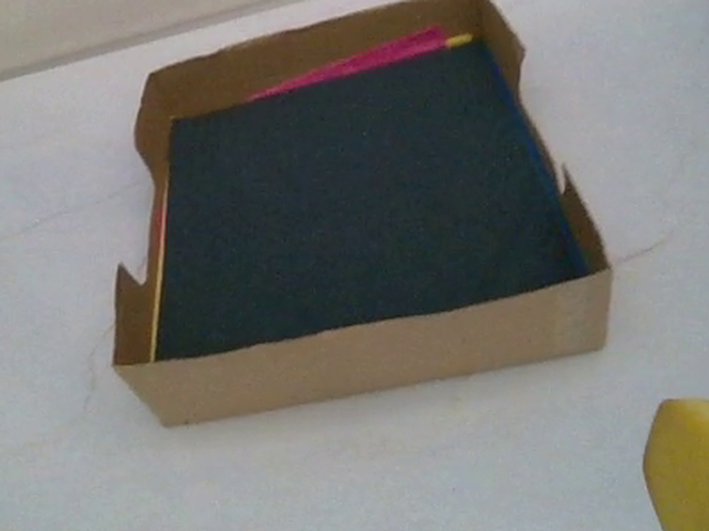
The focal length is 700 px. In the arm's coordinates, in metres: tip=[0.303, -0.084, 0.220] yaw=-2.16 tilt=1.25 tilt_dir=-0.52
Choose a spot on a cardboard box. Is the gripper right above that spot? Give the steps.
Cardboard box: at (556, 321)
Going straight down, the gripper lands: below the picture
Gap right in the picture ≈ 0.070 m
Gap up in the picture ≈ 0.117 m
Picture right, in the arm's axes = (cos(yaw), sin(yaw)) = (cos(-2.16), sin(-2.16)) = (-0.556, -0.831)
Picture up, in the arm's axes = (-sin(yaw), cos(yaw)) = (0.831, -0.556)
Move = gap right × picture right + gap up × picture up = 0.070 × (-0.556, -0.831) + 0.117 × (0.831, -0.556) = (0.058, -0.123) m
Goal = tip + move = (0.303, -0.084) + (0.058, -0.123) = (0.361, -0.207) m
Length of the move = √(0.058² + (-0.123)²) = 0.136 m
Lined up (within 0.02 m)? 0.136 ≥ 0.02, so no
